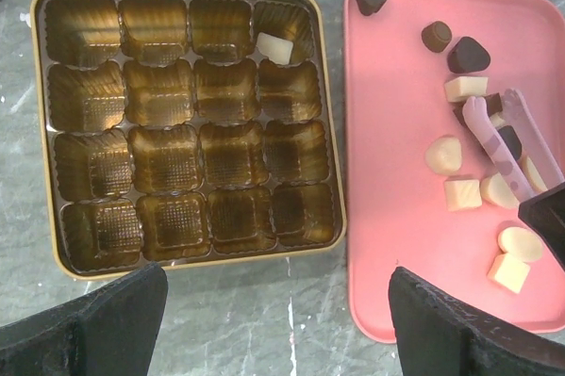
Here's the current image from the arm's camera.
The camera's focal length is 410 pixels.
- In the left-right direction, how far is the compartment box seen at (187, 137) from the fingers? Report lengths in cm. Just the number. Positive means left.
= +7.0
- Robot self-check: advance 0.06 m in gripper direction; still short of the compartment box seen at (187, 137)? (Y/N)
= Y
